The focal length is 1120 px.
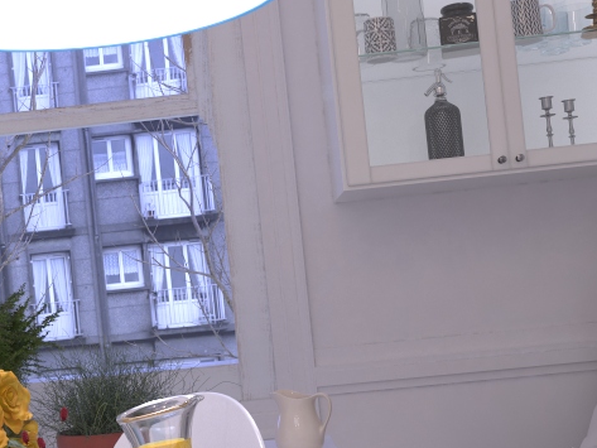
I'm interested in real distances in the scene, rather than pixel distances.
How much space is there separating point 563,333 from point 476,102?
0.77m

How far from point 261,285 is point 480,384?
675 mm

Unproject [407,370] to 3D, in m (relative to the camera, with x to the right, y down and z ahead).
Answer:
(0.30, 0.41, 3.17)

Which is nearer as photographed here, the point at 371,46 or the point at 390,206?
the point at 371,46

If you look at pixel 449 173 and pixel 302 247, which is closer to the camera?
pixel 449 173

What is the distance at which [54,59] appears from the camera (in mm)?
3358

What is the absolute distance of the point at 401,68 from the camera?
9.33 ft

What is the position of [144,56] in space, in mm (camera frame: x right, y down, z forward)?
(-464, -505, 3369)

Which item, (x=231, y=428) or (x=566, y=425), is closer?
(x=231, y=428)

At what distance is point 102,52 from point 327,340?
3.60 feet

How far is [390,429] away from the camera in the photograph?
10.4 feet

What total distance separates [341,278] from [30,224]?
3.71 meters

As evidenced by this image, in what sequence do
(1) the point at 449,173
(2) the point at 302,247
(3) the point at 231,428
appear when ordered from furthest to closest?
1. (2) the point at 302,247
2. (1) the point at 449,173
3. (3) the point at 231,428

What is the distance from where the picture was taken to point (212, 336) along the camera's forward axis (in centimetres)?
650

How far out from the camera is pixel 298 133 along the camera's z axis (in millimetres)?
3222

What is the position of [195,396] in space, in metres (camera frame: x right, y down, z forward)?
(-0.12, 0.20, 1.27)

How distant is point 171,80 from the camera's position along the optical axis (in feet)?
11.0

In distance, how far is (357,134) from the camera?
2.83 meters

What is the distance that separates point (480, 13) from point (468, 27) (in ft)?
0.14

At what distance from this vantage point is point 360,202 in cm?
322

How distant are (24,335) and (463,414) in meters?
1.27

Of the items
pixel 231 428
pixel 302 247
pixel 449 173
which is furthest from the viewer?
pixel 302 247

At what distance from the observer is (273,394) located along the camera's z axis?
257 cm
